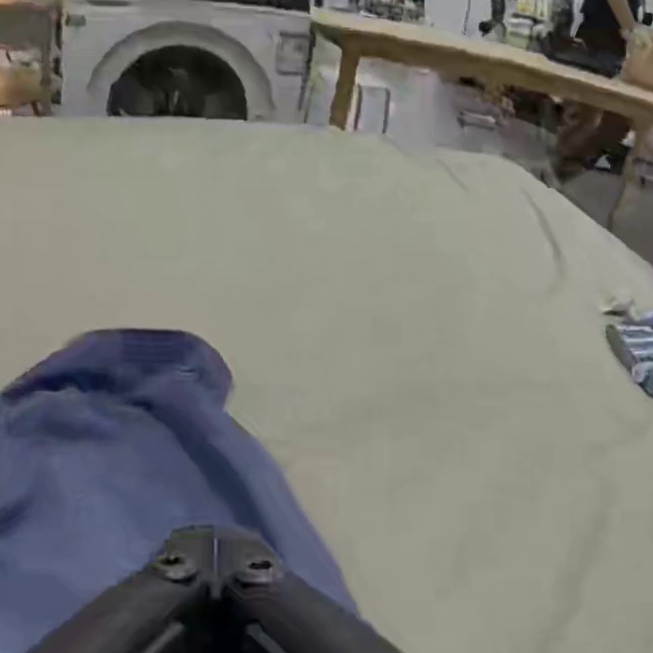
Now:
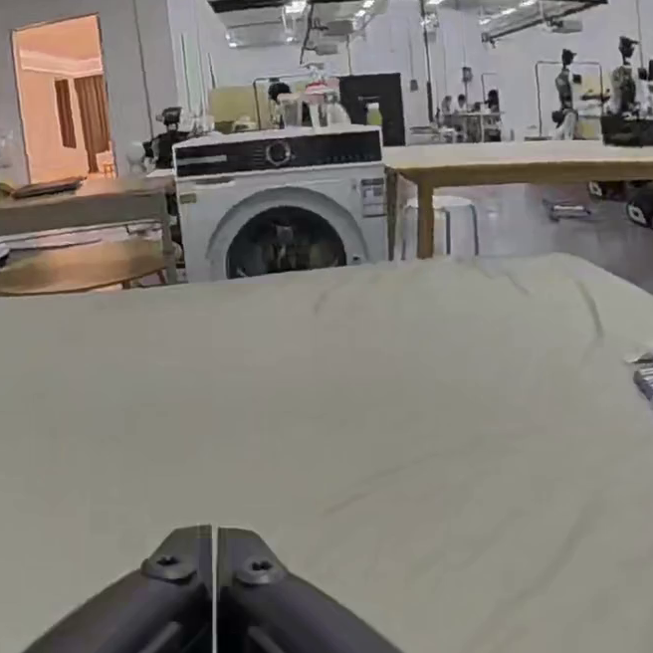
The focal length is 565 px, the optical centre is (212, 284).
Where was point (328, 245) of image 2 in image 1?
[229, 97]
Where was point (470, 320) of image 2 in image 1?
[404, 213]
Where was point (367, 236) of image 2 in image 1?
[277, 95]
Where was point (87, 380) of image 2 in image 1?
out of view
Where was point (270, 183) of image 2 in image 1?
[174, 15]
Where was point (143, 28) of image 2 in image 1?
out of view
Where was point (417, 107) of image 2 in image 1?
out of view
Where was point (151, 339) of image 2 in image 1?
out of view
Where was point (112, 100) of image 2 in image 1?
out of view
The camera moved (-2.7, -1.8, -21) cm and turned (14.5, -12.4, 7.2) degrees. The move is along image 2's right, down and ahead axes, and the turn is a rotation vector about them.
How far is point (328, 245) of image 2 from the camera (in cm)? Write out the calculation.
Same point in image 1: (229, 97)
Lens distortion: too large to triangulate
Estimated depth: about 160.0 cm
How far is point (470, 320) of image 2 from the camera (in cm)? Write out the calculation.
Same point in image 1: (404, 213)
Lens distortion: too large to triangulate
Estimated depth: about 81.0 cm
